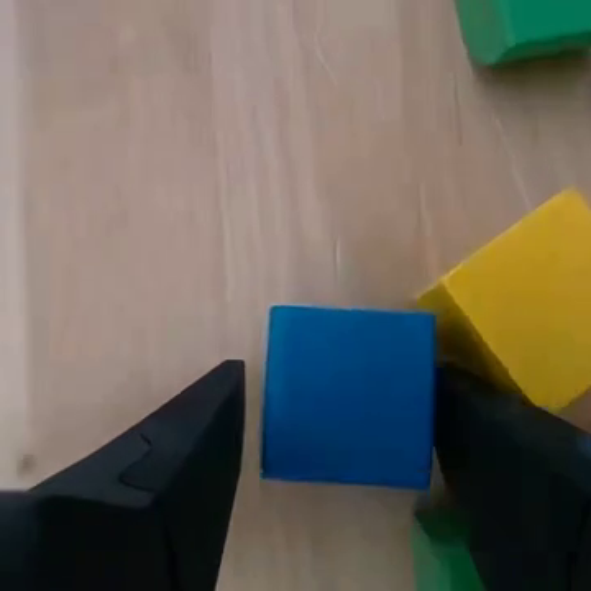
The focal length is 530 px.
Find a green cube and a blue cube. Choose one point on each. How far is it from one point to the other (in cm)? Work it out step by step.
Green cube: at (517, 30), depth ≈ 10.4 cm
Blue cube: at (348, 380), depth ≈ 8.8 cm
Offset across the image ≈ 7.5 cm
Depth offset = 10.4 - 8.8 = 1.6 cm
Straight-line distance = √(offset across the image² + depth offset²) = √(7.5² + 1.6²) = 7.7 cm
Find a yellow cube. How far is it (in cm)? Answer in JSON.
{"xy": [550, 309], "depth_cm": 8.9}
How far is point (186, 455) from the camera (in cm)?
6.8
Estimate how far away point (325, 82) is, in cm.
12.4
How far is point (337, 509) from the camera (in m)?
0.115
